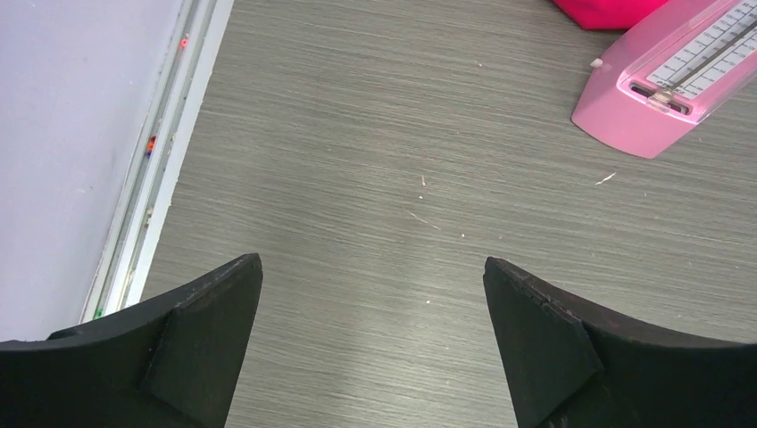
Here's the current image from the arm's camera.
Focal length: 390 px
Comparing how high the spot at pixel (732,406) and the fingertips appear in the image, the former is lower.
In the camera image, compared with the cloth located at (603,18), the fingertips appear lower.
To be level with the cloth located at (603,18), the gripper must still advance 332 millimeters.
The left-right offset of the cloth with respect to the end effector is 239 millimeters to the right.
